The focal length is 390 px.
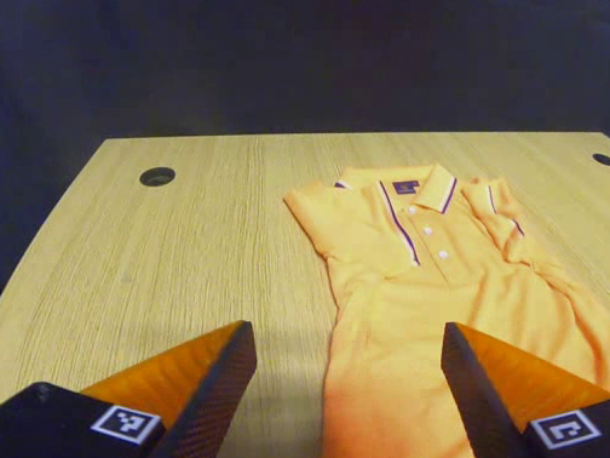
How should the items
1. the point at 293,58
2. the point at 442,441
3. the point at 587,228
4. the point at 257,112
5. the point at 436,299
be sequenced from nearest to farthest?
1. the point at 442,441
2. the point at 436,299
3. the point at 587,228
4. the point at 293,58
5. the point at 257,112

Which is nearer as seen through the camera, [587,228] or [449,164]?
[587,228]

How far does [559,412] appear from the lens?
7.6cm

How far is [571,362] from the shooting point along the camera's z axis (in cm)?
28.6

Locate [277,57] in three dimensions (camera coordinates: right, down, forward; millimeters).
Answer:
(-50, -310, 568)

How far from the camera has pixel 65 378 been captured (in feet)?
0.932

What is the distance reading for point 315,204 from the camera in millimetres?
490

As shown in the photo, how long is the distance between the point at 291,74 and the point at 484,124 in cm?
40.2

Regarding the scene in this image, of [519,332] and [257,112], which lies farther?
[257,112]

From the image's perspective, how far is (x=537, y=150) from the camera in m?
0.646

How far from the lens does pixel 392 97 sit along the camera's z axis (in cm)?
63.4

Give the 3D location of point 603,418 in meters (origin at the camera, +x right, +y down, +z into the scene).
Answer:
(0.067, 0.057, 0.061)

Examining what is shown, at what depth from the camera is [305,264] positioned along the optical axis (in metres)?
0.424

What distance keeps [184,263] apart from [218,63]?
378 mm

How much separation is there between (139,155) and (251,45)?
0.924ft

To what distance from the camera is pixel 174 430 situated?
82 mm

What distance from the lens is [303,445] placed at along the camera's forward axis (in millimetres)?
260

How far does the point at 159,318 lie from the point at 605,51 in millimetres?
924

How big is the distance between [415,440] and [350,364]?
0.096 metres

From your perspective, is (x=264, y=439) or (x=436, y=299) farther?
(x=436, y=299)

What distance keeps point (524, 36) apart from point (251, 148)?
544 millimetres

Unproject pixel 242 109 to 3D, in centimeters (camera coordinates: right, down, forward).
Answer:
(-11.3, -23.2, 64.0)

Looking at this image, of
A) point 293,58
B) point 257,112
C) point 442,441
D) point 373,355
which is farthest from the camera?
point 257,112
